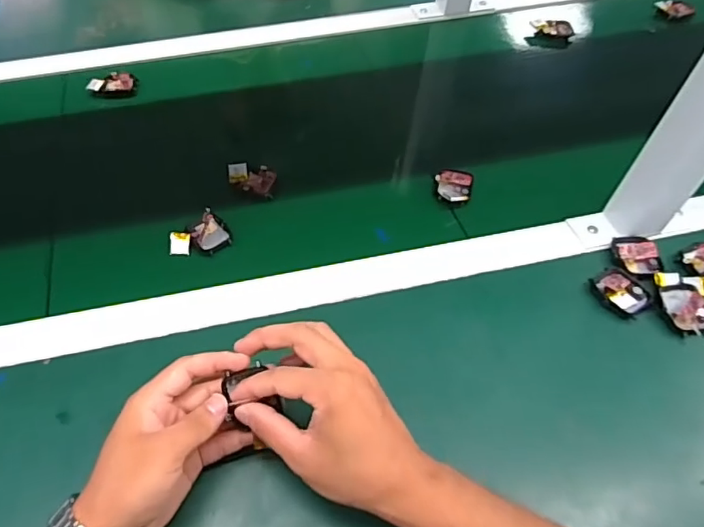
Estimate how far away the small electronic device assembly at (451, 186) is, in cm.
57.6
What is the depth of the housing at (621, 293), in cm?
48.7
